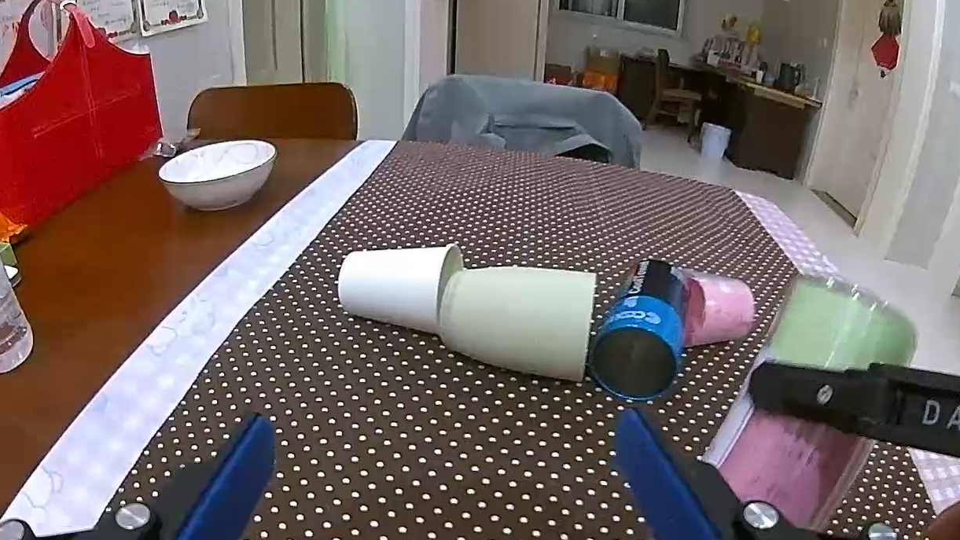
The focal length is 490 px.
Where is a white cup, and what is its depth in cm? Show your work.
Pixel: (392, 281)
Endpoints: (389, 323), (406, 248)
Span in pixels = √((406 − 389)² + (323 − 248)²) = 77 px
True span ≈ 5.9 cm
Depth = focal length × true span / span in pixels = 490 × 5.9 / 77 = 37.5 cm
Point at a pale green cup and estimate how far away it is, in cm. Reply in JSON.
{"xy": [518, 322], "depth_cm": 31.4}
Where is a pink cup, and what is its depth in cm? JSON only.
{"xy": [718, 310], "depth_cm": 34.3}
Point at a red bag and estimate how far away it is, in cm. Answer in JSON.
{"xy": [62, 122], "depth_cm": 56.7}
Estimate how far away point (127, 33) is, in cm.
85.6
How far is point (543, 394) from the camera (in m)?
0.331
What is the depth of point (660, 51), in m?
3.690
